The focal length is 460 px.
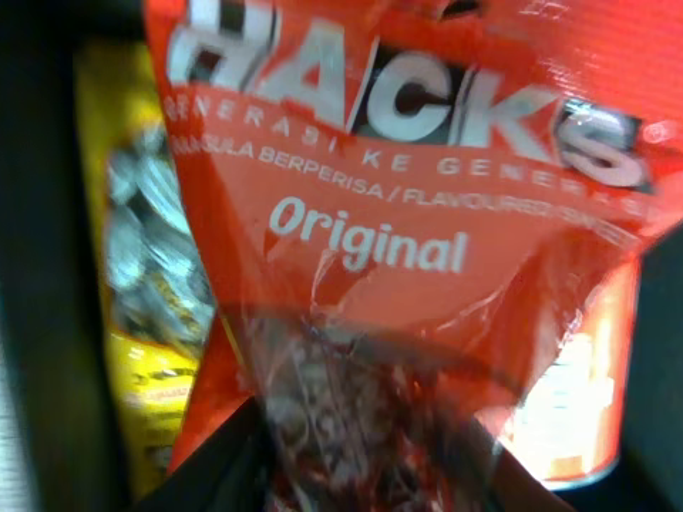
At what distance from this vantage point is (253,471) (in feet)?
0.257

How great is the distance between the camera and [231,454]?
0.225 ft

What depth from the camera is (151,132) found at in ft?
0.418

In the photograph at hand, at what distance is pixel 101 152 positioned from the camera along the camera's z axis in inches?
4.98

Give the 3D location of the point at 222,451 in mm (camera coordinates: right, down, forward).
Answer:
(-18, 29, 69)

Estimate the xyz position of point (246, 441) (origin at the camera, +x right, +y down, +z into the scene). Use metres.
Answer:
(-0.015, 0.030, 0.074)

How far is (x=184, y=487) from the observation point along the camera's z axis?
5.9cm

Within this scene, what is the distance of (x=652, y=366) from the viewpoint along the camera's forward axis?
0.551 ft

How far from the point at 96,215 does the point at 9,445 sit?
95 millimetres

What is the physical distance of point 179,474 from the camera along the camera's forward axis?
63 mm

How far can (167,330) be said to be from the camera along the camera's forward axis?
13.8 cm

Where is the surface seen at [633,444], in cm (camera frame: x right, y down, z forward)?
(11.5, 7.4, 17.8)

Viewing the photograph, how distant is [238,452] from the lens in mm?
70
